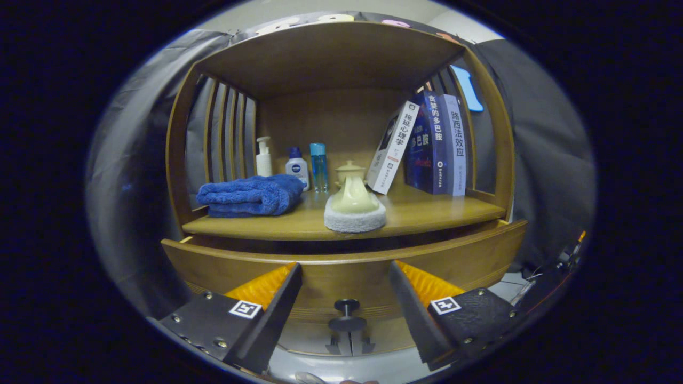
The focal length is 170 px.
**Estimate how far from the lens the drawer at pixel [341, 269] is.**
14.2 cm.

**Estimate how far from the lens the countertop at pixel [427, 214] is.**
23.0 cm.

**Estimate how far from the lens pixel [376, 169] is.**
40.6 cm.

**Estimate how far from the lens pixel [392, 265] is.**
13.5 cm.

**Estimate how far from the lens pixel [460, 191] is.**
31.0 cm.

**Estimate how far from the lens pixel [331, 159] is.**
52.4 cm.

